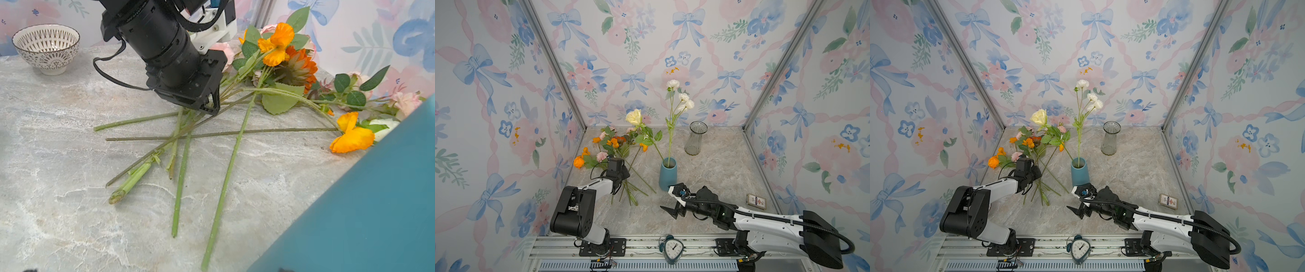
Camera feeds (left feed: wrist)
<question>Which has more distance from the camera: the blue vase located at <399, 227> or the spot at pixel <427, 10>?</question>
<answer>spot at pixel <427, 10></answer>
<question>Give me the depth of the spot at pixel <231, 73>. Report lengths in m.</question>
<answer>0.556</answer>
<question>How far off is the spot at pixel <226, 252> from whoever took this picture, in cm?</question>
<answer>28.3</answer>
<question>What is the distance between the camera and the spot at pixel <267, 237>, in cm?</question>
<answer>31.1</answer>
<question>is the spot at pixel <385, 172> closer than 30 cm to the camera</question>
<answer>Yes.</answer>
